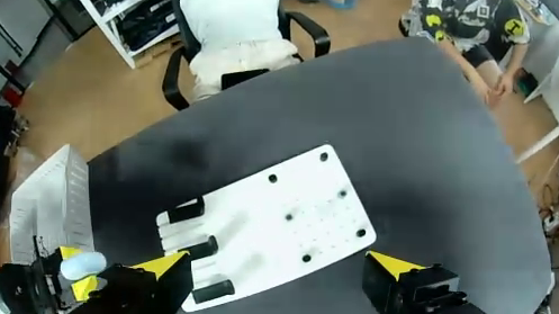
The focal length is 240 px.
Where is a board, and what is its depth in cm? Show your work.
Location: (277, 215)
Edges: (241, 180), (284, 283)
Apparent size = √((284 - 241)² + (283 - 180)²) = 112 px
Physical size ≈ 15.8 cm
Distance from the camera = focal length · physical size / apparent size = 240 · 15.8 / 112 = 33.9 cm
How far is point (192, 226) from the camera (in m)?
0.328
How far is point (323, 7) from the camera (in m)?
1.601
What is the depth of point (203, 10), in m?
0.637
